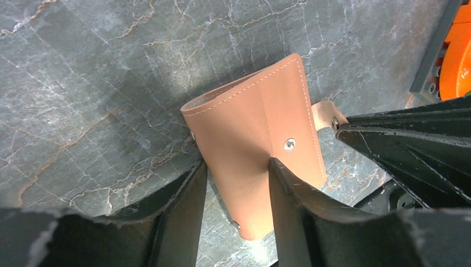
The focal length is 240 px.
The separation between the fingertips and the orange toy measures 0.210 m.
